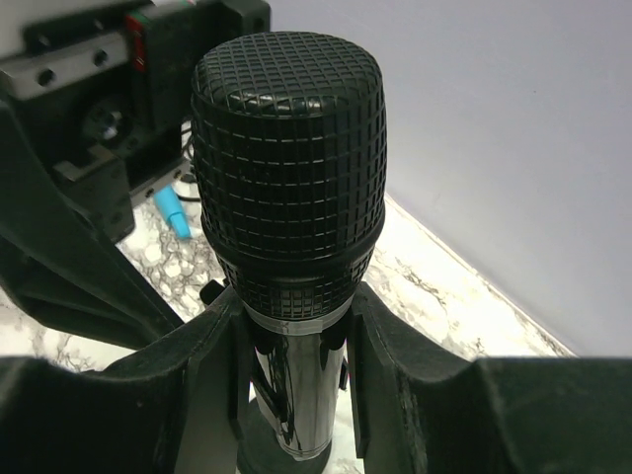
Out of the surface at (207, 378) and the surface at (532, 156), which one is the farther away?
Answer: surface at (532, 156)
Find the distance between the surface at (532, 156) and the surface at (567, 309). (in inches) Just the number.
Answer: 8.6
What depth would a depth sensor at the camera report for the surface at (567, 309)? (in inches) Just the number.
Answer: 20.2
